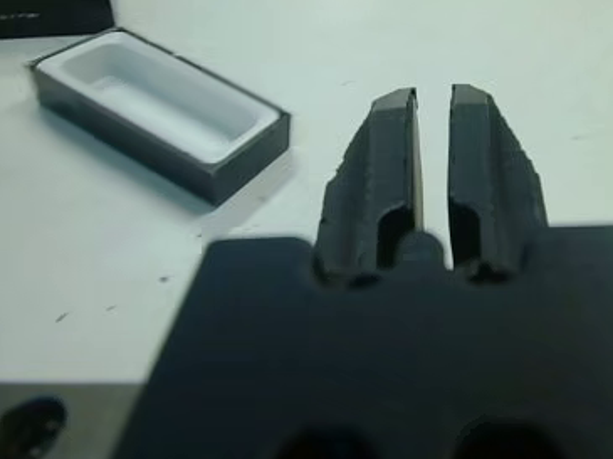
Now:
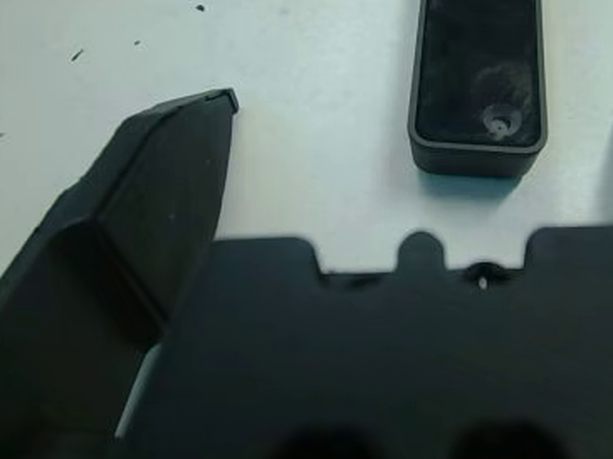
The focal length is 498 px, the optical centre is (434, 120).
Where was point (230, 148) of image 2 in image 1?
hidden
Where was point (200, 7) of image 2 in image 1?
[163, 279]
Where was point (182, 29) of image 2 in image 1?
[147, 297]
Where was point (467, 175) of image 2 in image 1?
hidden
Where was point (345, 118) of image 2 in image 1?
hidden
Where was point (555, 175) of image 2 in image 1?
hidden
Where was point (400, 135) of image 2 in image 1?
hidden
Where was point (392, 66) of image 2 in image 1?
hidden
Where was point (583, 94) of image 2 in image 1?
hidden
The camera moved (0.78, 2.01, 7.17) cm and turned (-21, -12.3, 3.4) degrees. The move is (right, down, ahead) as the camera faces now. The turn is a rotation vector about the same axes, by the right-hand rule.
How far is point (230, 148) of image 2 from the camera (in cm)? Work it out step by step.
Match in image 1: hidden, so can't triangulate
Depth by eye ≈ 11.2 cm
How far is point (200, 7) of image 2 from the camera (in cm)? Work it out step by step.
Match in image 1: (163, 279)
Lens distortion: small
Corrected for the turn = (163, 279) rotated by (21, 12.3, -3.4) degrees = (302, 97)
Parallax in x = 302 - 200 = 102 px
Pixels from centre = 302 - 434 = -132 px
Depth = (focal length × move right - pixels from centre × move ahead) / parallax = (498 × 0.78 - (-132) × 7.17) / 102 = (388.44 - (-946.44)) / 102 = 1334.88 / 102 = 13.1 cm
